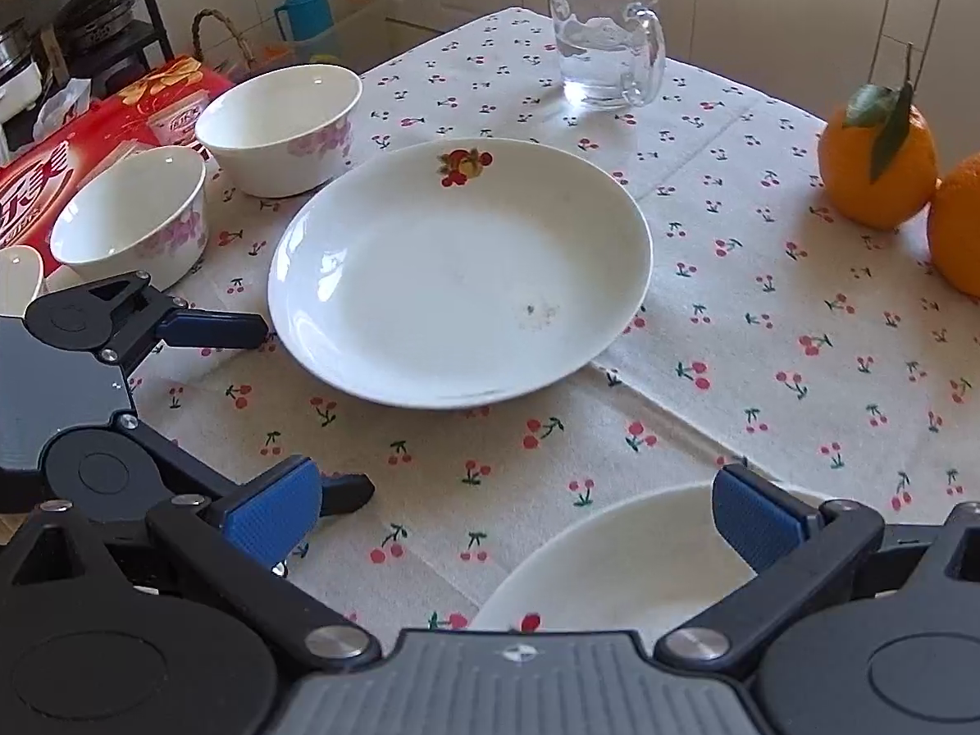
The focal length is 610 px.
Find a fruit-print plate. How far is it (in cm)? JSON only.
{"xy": [455, 274], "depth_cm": 31.8}
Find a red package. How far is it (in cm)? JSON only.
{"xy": [159, 107], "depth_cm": 54.9}
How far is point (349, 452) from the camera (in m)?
0.253
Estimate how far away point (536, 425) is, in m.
0.257
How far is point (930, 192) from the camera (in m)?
0.292
